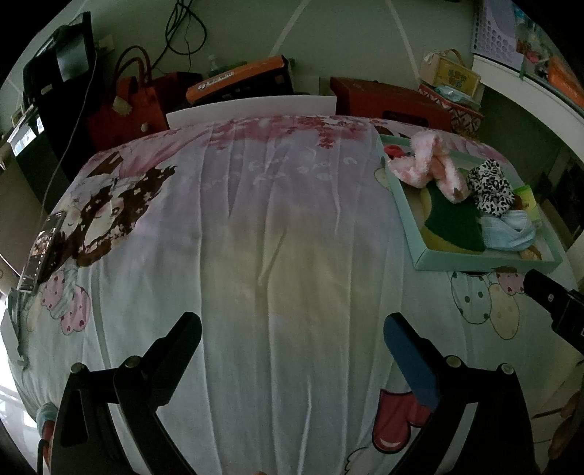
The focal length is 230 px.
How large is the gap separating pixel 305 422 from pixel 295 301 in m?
0.093

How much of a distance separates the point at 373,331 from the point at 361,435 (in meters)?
0.081

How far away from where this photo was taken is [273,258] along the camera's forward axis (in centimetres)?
19.8

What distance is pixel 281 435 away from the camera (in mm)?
112

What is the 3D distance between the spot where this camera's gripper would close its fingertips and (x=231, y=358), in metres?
0.062

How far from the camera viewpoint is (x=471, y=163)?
0.955ft

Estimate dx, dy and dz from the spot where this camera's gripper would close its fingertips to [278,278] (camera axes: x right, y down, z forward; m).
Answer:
(-0.010, -0.012, 0.056)

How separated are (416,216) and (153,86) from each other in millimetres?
604

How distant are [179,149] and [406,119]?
55.9 centimetres

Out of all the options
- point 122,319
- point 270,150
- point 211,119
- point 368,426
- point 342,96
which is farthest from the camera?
point 342,96

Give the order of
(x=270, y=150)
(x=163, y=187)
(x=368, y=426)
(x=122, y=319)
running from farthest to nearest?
1. (x=270, y=150)
2. (x=163, y=187)
3. (x=122, y=319)
4. (x=368, y=426)

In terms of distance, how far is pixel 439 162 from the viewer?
187 mm

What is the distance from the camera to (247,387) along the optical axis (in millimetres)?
133

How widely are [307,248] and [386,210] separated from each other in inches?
4.21

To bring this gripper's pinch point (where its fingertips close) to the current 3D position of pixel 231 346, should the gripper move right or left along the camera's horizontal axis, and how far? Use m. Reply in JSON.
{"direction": "left", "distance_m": 0.043}

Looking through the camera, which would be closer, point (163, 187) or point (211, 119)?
point (163, 187)

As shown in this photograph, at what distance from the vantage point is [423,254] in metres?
0.171

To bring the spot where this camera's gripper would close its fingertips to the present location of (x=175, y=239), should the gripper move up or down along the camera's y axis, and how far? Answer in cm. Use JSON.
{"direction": "up", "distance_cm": 4.7}

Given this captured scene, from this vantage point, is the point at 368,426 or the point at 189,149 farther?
the point at 189,149

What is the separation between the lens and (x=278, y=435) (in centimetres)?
11.2

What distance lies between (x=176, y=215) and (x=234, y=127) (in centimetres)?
24.9

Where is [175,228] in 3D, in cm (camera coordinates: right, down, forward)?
(-12.8, -2.5, 22.3)

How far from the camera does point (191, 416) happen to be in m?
0.117

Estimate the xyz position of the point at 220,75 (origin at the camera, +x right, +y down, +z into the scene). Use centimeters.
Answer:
(-15.9, -39.4, 37.1)

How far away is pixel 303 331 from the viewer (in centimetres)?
15.9

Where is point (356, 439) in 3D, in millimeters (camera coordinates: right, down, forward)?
(45, 127, 107)
